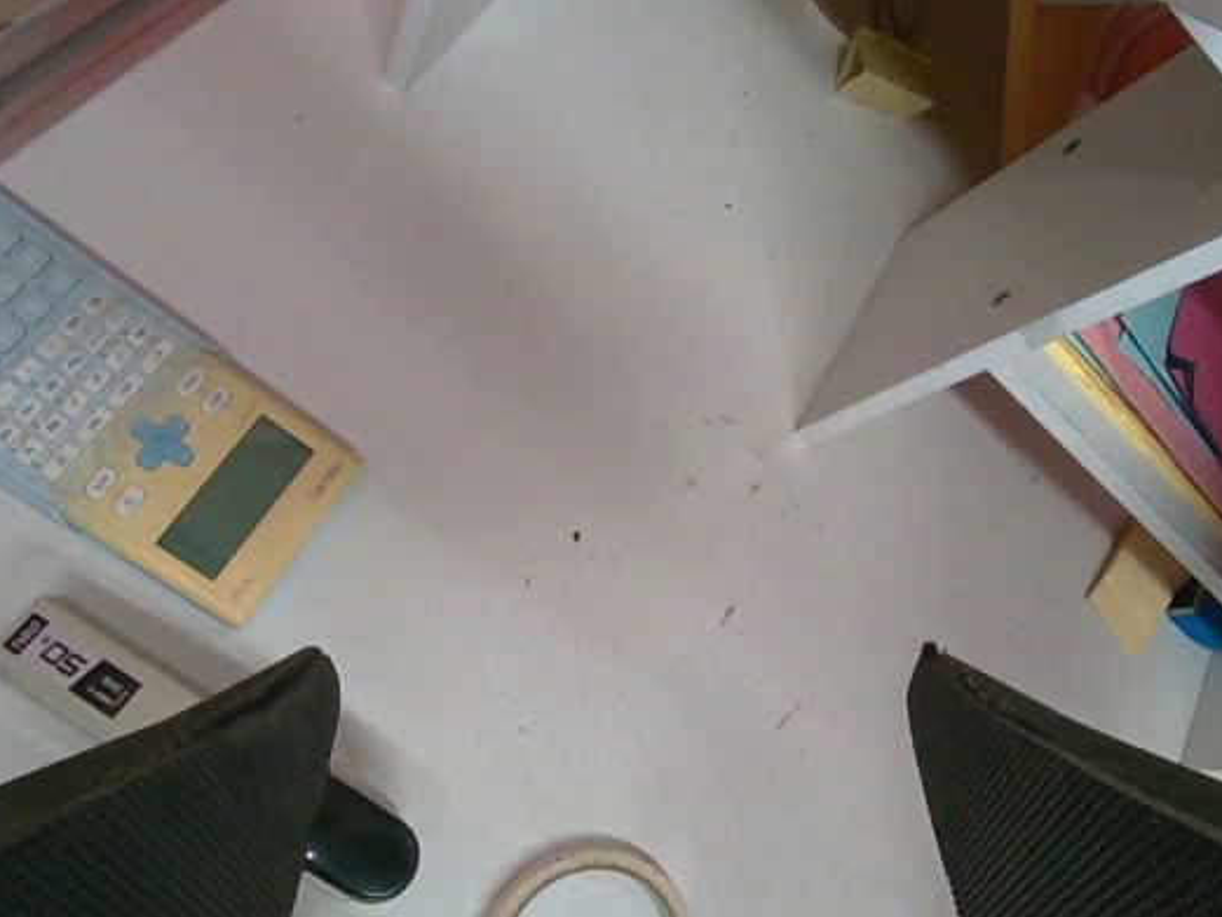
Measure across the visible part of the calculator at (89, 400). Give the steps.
Actual size ≈ 8.0 cm
Endpoints: (21, 496), (158, 306)
Apparent size = √((158 - 21)² + (496 - 306)²) = 234 px
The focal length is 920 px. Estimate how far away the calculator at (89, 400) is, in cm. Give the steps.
Distance = focal length · actual size / apparent size = 920 · 8.0 / 234 = 31.5 cm
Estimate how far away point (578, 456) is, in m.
0.406
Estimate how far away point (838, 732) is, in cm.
44.3
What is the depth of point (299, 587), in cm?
34.5
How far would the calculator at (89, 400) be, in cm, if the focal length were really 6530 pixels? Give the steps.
Distance = focal length · actual size / apparent size = 6530 · 8.0 / 234 = 223.2 cm
